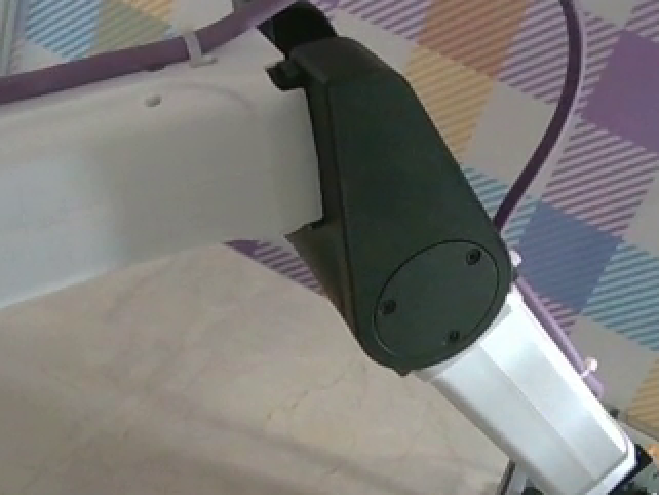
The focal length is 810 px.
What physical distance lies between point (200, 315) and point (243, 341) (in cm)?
4.7

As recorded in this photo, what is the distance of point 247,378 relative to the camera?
654 mm

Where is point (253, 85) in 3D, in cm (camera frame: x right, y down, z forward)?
(-2.2, -4.8, 24.4)

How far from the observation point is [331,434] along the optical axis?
0.62 metres

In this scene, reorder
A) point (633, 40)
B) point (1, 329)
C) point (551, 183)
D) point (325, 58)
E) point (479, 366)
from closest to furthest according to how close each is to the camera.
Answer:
point (325, 58) → point (479, 366) → point (1, 329) → point (633, 40) → point (551, 183)

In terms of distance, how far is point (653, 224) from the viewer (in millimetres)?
752

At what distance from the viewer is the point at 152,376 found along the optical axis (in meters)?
0.62

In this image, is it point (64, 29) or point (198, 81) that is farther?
point (64, 29)

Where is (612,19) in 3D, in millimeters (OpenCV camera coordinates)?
(256, -205, 722)

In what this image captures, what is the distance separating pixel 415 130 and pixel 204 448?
1.263 feet

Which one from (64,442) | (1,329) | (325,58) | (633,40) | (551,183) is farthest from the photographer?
(551,183)

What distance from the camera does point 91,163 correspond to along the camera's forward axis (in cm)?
23.4

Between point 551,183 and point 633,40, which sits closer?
point 633,40

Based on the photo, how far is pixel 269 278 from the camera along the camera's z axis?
2.679 feet

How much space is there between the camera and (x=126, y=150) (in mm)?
235

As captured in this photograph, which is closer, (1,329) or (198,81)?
(198,81)

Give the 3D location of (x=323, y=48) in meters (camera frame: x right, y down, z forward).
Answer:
(-0.001, -0.060, 0.249)

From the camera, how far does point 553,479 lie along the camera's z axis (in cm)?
40.6

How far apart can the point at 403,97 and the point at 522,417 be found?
0.616 ft

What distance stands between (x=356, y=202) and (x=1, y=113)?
0.11 metres

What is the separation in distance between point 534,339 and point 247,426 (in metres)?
0.32

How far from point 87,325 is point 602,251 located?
0.48 m

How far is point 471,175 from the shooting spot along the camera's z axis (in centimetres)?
81.3
